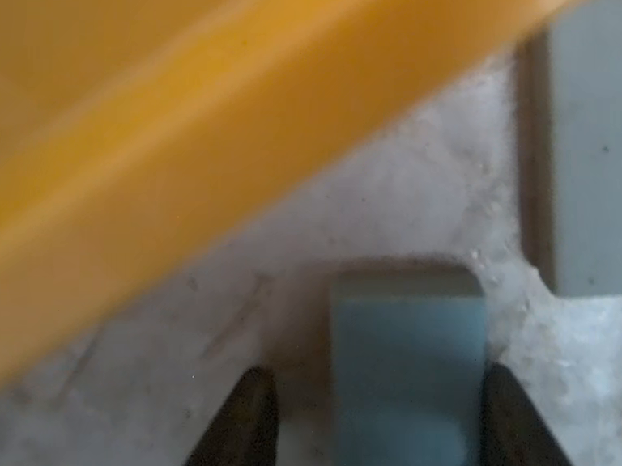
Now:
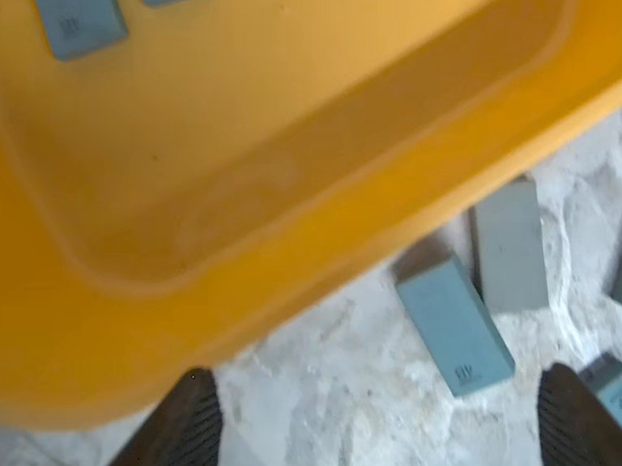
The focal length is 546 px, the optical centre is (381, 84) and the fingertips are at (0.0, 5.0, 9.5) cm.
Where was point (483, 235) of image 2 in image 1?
[563, 116]
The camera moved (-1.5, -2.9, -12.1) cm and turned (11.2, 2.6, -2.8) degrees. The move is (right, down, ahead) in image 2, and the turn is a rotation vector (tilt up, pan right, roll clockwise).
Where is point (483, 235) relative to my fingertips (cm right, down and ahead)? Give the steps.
In image 1: (563, 116)
Lens distortion: small
With the camera's turn undone = (563, 116) rotated by (-11.2, -2.6, 2.8) degrees = (537, 233)
Disparity in x = 537 - 483 = 54 px
Pixels from centre = 537 - 381 = 156 px
Depth = (focal length * move right - pixels from centre * move ahead) / disparity = (546 * (-1.5) - 156 * (-12.1)) / 54 = (-819 - (-1887.6)) / 54 = 1068.6 / 54 = 19.8 cm
Right of the camera: about 3.7 cm
Down from the camera: about 5.1 cm
From the fingertips = (right, down, depth) - fingertips = (3.7, 5.1, 19.8) - (0.0, 5.0, 9.5) = (3.7, 0.1, 10.3) cm
Would the fingertips close on that exact spot? no
